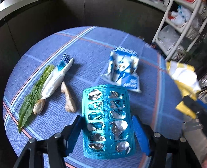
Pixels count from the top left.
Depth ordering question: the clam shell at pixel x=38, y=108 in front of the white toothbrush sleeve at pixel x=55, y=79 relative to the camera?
yes
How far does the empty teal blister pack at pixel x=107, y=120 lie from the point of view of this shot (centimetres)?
10.8 centimetres
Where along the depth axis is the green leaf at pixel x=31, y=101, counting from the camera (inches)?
6.3 inches
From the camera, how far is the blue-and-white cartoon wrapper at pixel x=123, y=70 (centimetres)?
20.5 centimetres
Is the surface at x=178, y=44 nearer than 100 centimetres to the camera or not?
yes
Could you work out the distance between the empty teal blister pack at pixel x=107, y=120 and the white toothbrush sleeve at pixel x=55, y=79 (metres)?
0.137 metres
